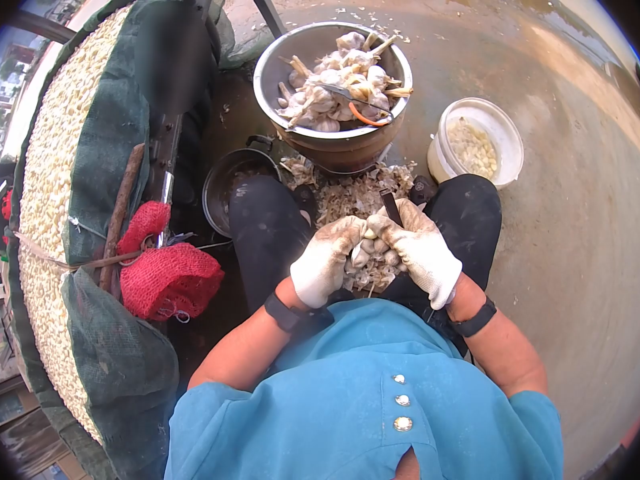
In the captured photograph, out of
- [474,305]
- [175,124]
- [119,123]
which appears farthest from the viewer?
[175,124]

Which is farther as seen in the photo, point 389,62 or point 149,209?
point 389,62

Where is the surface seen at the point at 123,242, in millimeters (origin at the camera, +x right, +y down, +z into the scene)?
(-340, 3, 324)

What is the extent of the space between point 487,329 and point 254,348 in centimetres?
29.7

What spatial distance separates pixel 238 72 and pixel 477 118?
98.1 cm

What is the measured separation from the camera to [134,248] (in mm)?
349

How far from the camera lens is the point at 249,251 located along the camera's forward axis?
1.256 ft

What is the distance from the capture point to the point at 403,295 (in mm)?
403

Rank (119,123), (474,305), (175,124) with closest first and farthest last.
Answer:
(474,305), (119,123), (175,124)

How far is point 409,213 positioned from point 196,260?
1.156 feet

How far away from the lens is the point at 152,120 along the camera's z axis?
0.382 m

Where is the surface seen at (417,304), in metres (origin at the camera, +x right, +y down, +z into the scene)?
(0.164, 0.107, 0.379)

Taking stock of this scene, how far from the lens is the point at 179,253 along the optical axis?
37.0cm

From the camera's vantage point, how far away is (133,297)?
0.982 ft

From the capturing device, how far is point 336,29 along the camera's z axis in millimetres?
401

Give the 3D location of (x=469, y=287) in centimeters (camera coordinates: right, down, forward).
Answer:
(17.8, 5.5, 25.0)

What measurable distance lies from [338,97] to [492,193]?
0.323m

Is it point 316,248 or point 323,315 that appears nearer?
point 316,248

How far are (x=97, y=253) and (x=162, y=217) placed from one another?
0.483 ft

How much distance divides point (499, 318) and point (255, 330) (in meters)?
0.316

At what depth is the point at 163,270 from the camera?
0.328 metres

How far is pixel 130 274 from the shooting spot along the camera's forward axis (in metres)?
0.303
